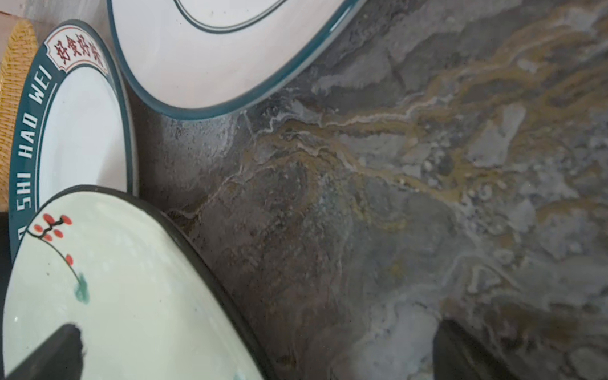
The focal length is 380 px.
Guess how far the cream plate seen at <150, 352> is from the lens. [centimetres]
I'd say 16.3 centimetres.
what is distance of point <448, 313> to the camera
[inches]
About 4.3 inches from the camera.
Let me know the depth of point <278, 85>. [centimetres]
Estimated at 10.9 centimetres.
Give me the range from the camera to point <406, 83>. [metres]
It's roughly 0.111 metres from the lens.
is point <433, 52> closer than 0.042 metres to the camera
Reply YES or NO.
NO
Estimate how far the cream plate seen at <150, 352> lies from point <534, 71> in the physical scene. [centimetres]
Around 16.3 centimetres, point to point.
